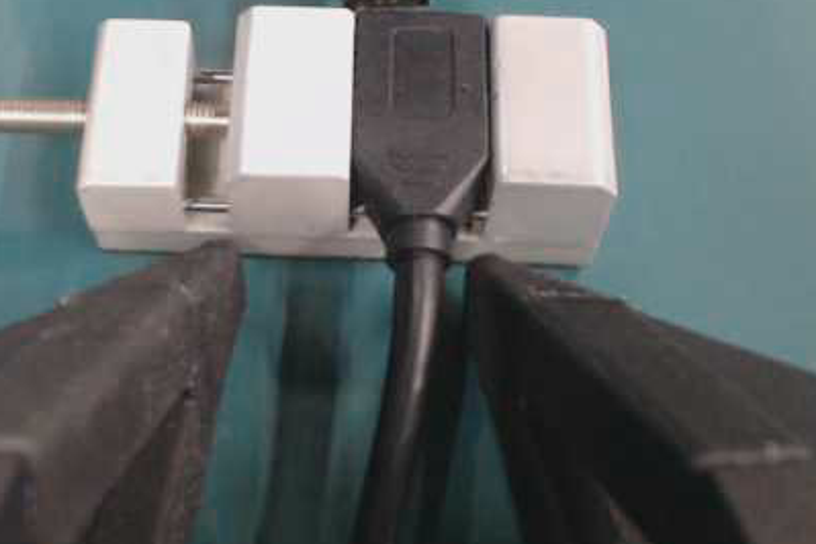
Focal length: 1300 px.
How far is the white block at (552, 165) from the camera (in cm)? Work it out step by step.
Real span: about 2.9 cm
Edges: (549, 260), (557, 17)
Apparent span = sqrt((557 - 549)^2 + (260 - 17)^2) = 243 px
Distance from the camera = focal length * real span / apparent span = 1300 * 2.9 / 243 = 15.5 cm
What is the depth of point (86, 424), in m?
0.09
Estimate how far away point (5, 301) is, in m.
0.16
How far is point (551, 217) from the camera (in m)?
0.15
